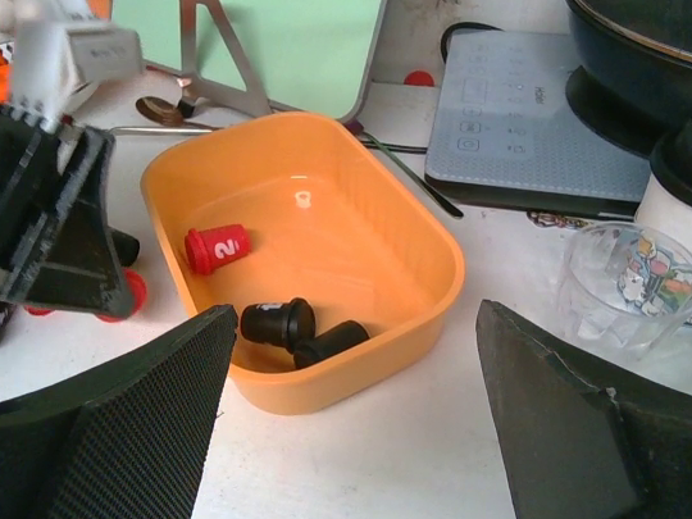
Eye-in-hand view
Give me the range from the camera to the point at (303, 103). [cm] Leave out the unit.
Answer:
44.8
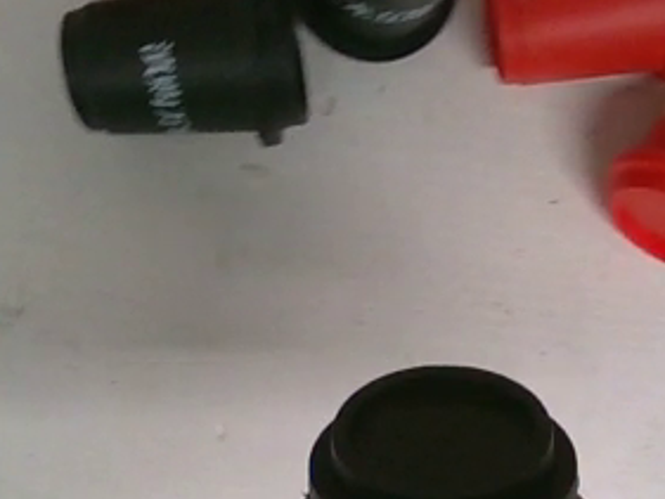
Give me the range from the camera to the point at (467, 74). [cm] Leave out the unit.
Answer:
21.3
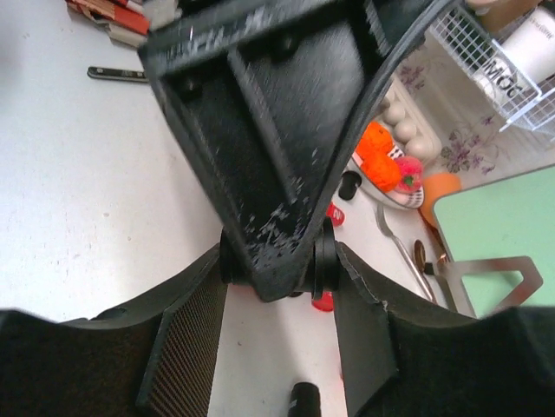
Give me the range from the camera to the point at (299, 29). [cm] Leave out the unit.
Answer:
8.4
